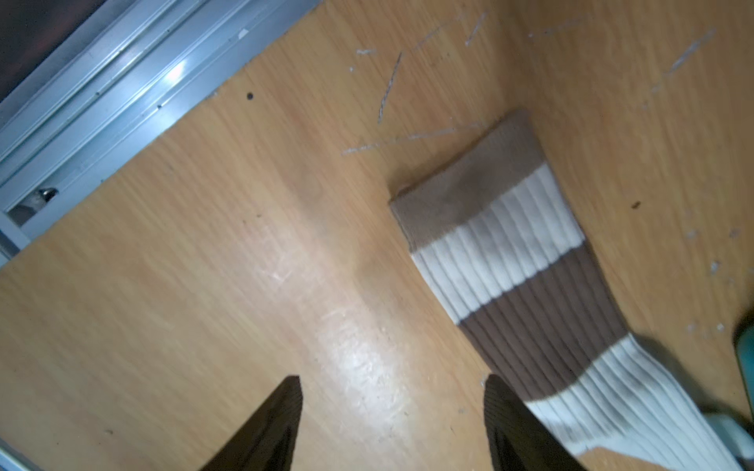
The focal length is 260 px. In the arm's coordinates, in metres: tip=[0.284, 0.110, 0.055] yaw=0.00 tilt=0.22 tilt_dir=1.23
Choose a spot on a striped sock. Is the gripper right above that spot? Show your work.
Striped sock: pixel (501, 251)
Going straight down, the gripper lands at: (375, 310)
Offset right in the image ≈ 0.063 m
Offset up in the image ≈ 0.032 m
Image right, in the arm's axes = (cos(yaw), sin(yaw)) = (cos(0.00), sin(0.00)) = (1.000, 0.000)
Image up, in the arm's axes = (-sin(yaw), cos(yaw)) = (0.000, 1.000)
Move = offset right · image right + offset up · image up = 0.063 · (1.000, 0.000) + 0.032 · (0.000, 1.000) = (0.063, 0.032) m
Target = tip + move = (0.284, 0.110) + (0.063, 0.032) = (0.347, 0.142) m
Distance to move = √(0.063² + 0.032²) = 0.071 m
Lined up (within 0.02 m)? 0.071 ≥ 0.02, so no
